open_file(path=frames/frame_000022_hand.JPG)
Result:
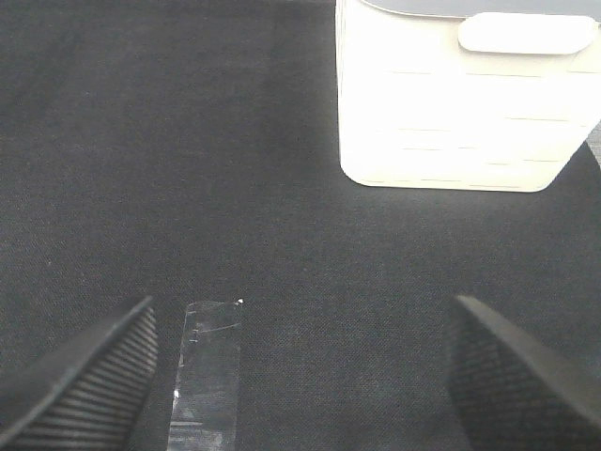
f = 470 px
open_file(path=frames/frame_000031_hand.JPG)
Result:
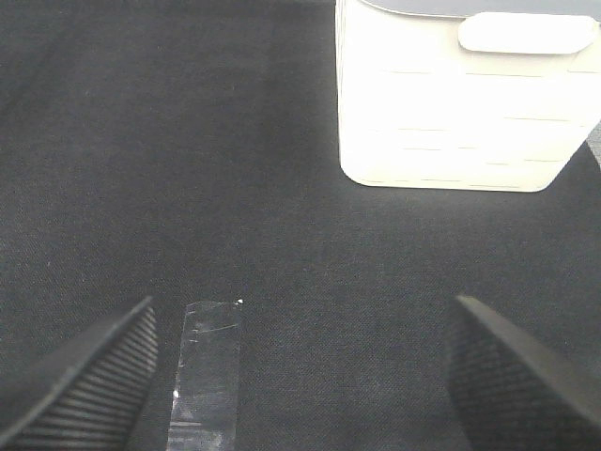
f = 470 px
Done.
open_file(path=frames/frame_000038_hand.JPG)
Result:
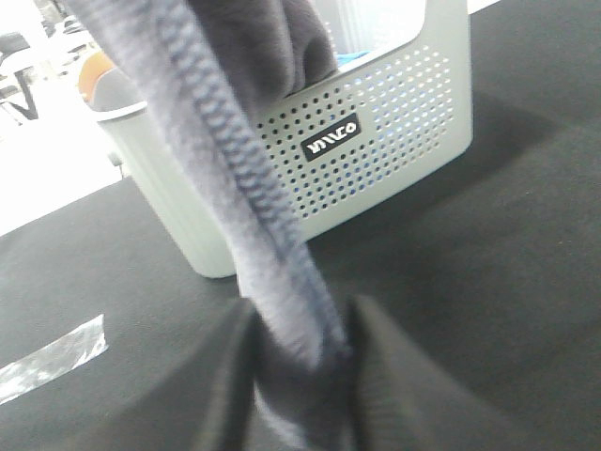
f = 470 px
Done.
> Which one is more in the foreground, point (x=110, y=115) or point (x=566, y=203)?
point (x=110, y=115)
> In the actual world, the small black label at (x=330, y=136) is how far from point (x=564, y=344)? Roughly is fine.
21 centimeters
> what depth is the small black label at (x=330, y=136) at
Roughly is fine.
36 centimeters
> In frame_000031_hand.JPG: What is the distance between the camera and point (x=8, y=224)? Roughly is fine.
40 centimeters
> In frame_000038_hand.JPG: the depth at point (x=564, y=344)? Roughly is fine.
29 centimeters
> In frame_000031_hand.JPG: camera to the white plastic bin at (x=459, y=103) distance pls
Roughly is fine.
35 centimeters
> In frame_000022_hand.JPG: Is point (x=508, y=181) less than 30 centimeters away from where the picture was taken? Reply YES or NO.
NO
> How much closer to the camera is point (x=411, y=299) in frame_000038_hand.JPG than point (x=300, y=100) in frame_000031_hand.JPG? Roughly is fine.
17 centimeters
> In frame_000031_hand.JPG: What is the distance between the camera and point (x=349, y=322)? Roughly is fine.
35 centimeters
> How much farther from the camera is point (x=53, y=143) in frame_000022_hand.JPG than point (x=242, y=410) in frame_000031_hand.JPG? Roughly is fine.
16 centimeters
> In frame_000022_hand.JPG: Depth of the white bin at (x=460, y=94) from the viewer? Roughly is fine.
35 centimeters
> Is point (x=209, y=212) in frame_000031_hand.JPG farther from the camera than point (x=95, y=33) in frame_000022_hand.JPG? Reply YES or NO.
NO
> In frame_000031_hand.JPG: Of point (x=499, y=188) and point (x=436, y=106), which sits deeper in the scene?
point (x=499, y=188)
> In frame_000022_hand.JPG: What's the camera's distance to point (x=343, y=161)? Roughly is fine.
44 centimeters
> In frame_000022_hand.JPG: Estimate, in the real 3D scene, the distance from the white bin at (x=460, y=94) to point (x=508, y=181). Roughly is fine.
12 centimeters
